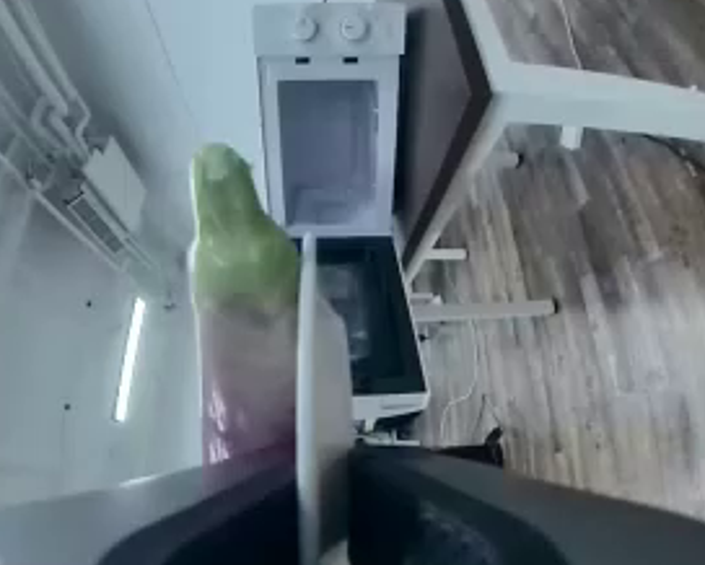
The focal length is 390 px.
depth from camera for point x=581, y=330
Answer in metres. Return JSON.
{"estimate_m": 1.310}
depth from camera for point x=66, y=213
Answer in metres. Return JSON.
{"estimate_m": 2.726}
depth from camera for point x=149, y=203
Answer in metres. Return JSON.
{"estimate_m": 4.160}
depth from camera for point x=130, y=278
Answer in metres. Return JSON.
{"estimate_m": 4.026}
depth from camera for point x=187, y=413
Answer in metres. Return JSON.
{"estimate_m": 4.282}
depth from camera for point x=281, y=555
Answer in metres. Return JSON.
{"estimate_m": 0.083}
